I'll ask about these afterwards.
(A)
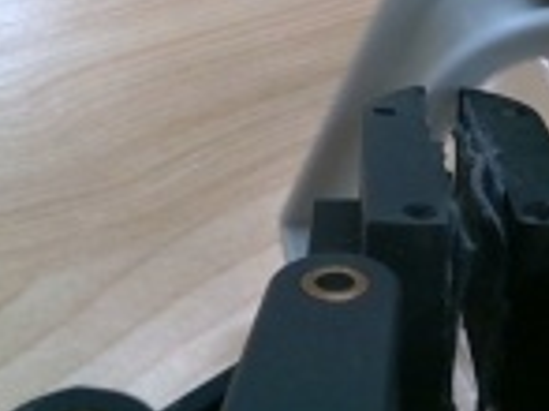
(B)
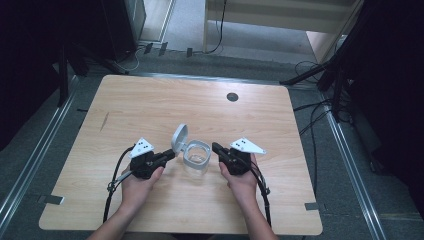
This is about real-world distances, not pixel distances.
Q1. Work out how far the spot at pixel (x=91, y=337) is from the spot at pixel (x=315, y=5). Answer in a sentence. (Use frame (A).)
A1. distance from the spot at pixel (x=91, y=337) to the spot at pixel (x=315, y=5) is roughly 12.3 centimetres

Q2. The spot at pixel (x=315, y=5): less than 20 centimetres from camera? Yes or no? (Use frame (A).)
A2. no

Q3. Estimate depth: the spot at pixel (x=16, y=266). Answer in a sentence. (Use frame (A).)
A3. Along the camera's viewing axis, the spot at pixel (x=16, y=266) is 16.6 centimetres out.

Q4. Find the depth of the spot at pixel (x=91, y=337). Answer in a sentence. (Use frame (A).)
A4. The spot at pixel (x=91, y=337) has a depth from the camera of 15.9 centimetres.

